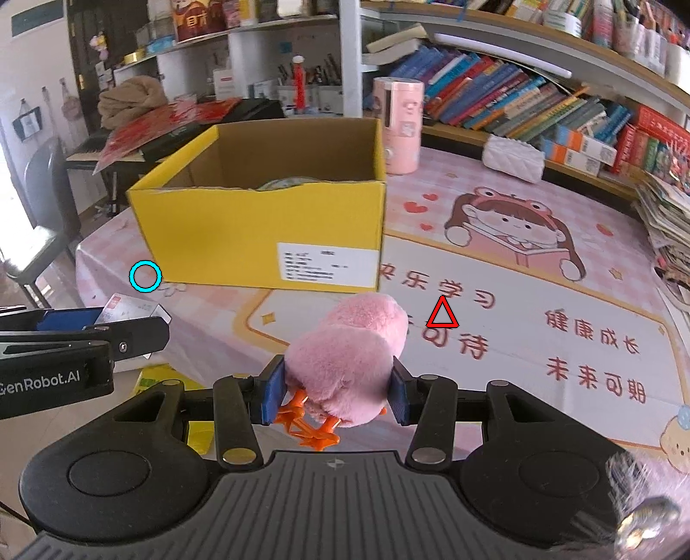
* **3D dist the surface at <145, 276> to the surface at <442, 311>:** 33.3 cm
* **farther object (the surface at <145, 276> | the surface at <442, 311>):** the surface at <145, 276>
